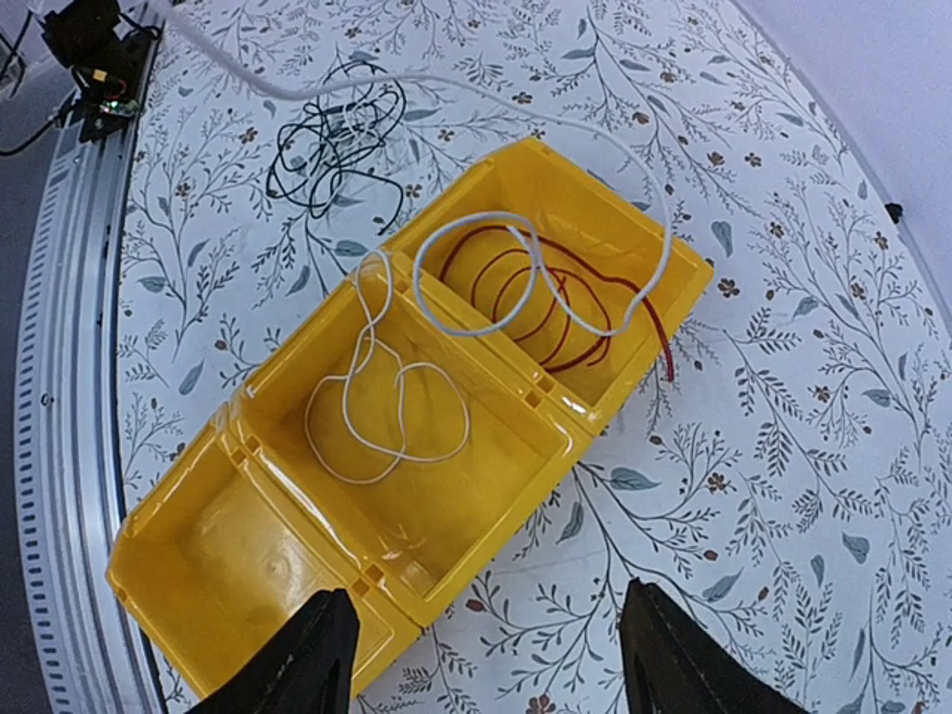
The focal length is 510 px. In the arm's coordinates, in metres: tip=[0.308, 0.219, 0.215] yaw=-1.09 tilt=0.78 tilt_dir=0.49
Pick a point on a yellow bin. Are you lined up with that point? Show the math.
Yellow bin: at (246, 528)
Going straight down, the gripper lands at: (487, 564)
Error right in the picture ≈ -0.157 m
Error up in the picture ≈ 0.011 m
Picture right, in the arm's axes = (cos(yaw), sin(yaw)) = (cos(-1.09), sin(-1.09)) = (0.462, -0.887)
Picture up, in the arm's axes = (-sin(yaw), cos(yaw)) = (0.887, 0.462)
Move = error right × picture right + error up × picture up = -0.157 × (0.462, -0.887) + 0.011 × (0.887, 0.462) = (-0.063, 0.144) m
Target = tip + move = (0.308, 0.219) + (-0.063, 0.144) = (0.245, 0.363) m
Distance to move = √((-0.063)² + 0.144²) = 0.157 m
Lined up (within 0.02 m)? 0.157 ≥ 0.02, so no
